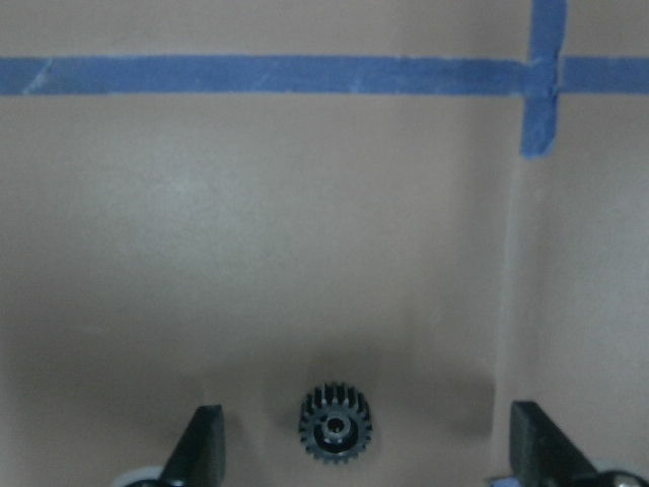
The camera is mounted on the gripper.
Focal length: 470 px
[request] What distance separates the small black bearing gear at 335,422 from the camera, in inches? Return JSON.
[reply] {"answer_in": 5.7}
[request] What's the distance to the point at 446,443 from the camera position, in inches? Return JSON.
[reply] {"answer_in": 5.9}
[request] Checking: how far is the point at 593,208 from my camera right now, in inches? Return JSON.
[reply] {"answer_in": 5.4}
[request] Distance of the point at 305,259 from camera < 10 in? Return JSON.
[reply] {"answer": true}
